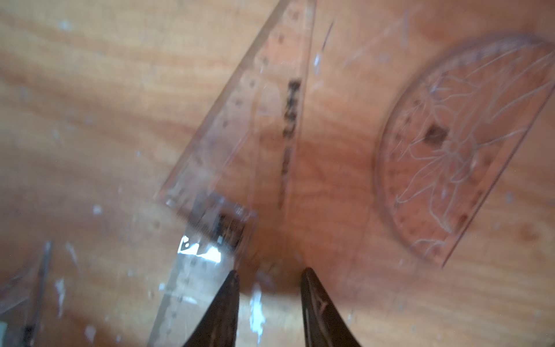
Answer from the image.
Check the distance from my fingertips to the ruler seen at (192, 282). (in cm) Leave out the unit. Answer: 4.1
